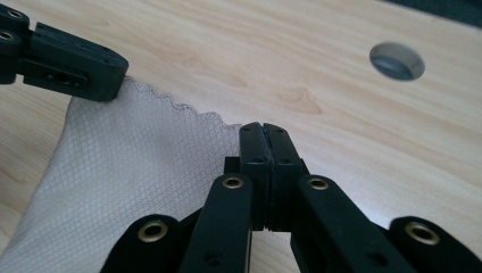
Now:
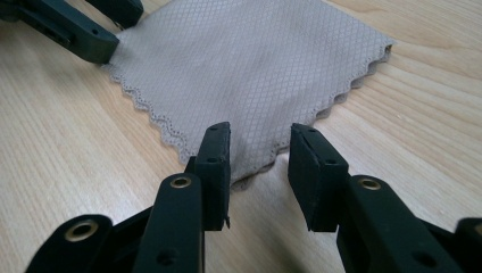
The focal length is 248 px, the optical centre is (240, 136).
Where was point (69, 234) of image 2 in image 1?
on the gripper
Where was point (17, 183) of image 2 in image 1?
out of view
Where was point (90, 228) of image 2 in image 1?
on the gripper
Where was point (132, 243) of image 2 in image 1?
on the gripper
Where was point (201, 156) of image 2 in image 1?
on the gripper
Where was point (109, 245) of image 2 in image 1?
on the gripper
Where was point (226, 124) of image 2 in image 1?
on the gripper
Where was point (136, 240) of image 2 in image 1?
on the gripper
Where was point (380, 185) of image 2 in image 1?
on the gripper
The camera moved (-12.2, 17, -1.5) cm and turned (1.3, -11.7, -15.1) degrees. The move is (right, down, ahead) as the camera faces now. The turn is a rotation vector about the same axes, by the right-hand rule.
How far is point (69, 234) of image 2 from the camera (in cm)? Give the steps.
Match in image 1: it moves with the camera, so can't triangulate
Depth by eye ≈ 5.4 cm
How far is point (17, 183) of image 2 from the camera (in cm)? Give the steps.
Match in image 1: out of view, so can't triangulate
Depth by eye ≈ 11.5 cm
